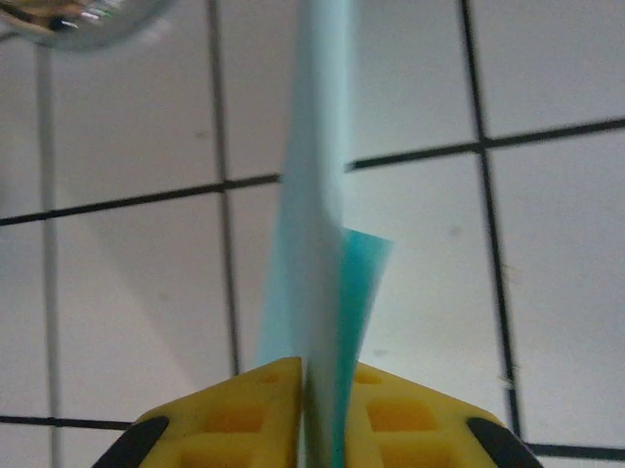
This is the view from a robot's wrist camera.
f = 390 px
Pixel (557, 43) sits 12.5cm from the camera.
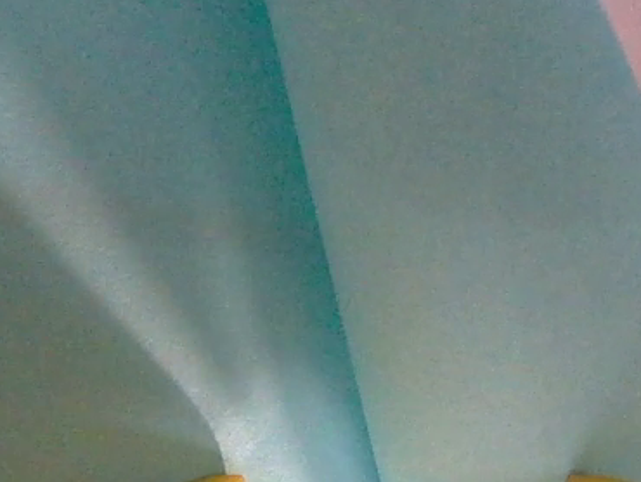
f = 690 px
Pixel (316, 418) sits 9.9cm from the camera.
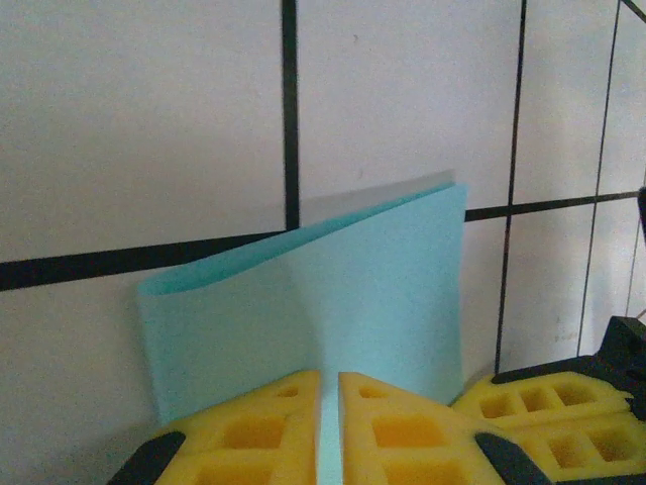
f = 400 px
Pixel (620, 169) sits 23.6cm from the camera.
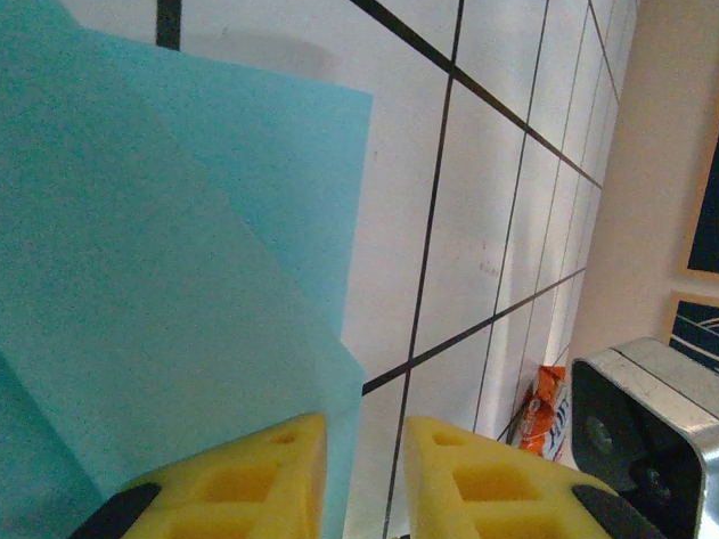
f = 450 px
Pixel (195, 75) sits 6.9cm from the camera.
